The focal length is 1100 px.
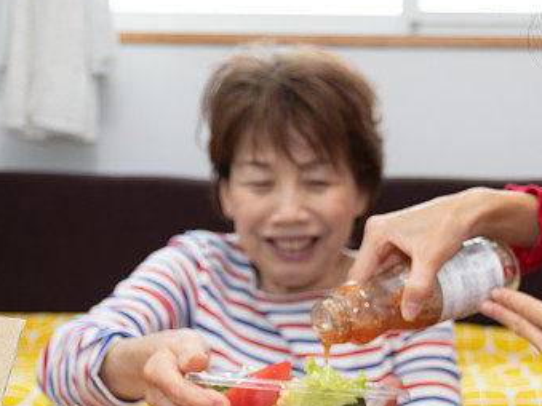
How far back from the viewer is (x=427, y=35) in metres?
3.32

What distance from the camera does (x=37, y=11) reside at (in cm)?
324

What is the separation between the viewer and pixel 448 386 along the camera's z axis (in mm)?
1569

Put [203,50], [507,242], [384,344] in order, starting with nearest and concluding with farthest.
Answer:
1. [507,242]
2. [384,344]
3. [203,50]

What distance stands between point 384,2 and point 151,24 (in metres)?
0.71

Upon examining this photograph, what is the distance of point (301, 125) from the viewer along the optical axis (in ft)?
5.86

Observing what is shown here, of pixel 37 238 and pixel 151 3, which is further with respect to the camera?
pixel 151 3

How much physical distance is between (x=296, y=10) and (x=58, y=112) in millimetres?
780

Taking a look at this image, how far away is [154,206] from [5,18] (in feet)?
2.73

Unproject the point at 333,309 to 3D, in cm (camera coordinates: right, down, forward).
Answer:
(7, 12, 125)

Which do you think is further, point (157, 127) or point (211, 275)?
point (157, 127)

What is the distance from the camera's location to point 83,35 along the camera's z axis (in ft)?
10.7

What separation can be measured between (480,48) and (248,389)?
7.92 feet

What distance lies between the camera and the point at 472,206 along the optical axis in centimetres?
128

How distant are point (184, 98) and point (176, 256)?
1.63 meters

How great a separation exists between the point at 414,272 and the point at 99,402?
0.49m

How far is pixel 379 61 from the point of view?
3296 millimetres

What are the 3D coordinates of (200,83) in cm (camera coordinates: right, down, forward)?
(-21, -35, 335)

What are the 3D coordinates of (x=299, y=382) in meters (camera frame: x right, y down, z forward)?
(0.03, 0.17, 1.05)

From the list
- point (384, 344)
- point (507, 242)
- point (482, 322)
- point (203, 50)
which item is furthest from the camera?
point (203, 50)

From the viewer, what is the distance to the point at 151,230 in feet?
9.43

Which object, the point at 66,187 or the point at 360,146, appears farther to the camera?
the point at 66,187

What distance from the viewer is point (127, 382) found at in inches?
54.7
